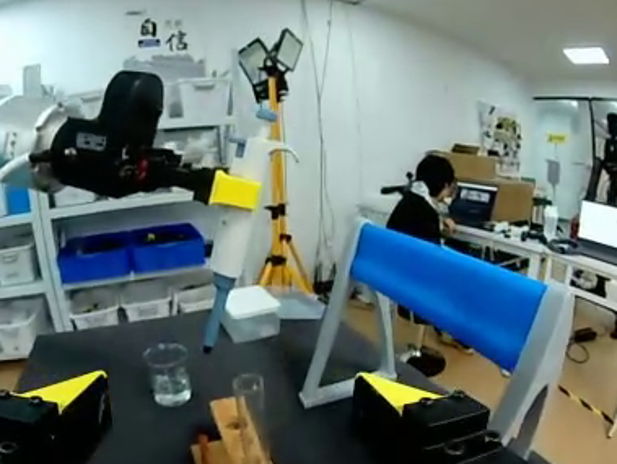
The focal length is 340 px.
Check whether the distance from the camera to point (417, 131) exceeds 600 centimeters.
Nope.
